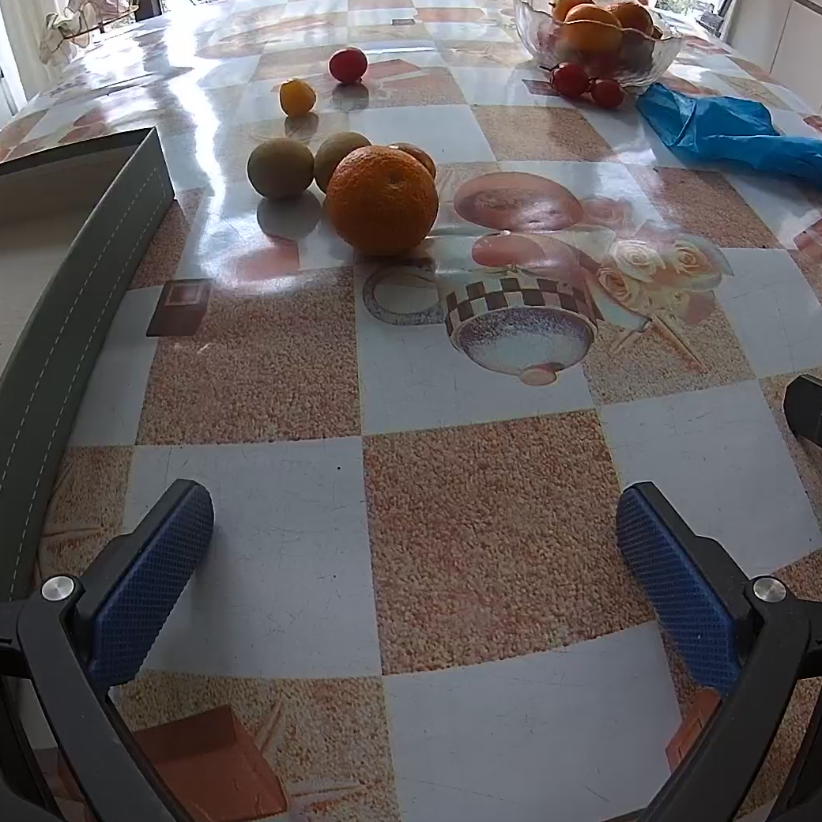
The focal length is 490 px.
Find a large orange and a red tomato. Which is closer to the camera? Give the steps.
Large orange: pixel (382, 198), depth ≈ 14.6 cm
Red tomato: pixel (348, 64), depth ≈ 25.3 cm
Compare the depths: 14.6 < 25.3
Answer: large orange
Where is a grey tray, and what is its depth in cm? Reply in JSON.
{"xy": [77, 311], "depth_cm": 12.8}
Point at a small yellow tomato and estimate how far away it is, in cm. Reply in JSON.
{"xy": [296, 96], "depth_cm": 22.9}
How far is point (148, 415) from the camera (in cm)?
12.7
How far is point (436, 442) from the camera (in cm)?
12.5
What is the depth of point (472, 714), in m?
0.08
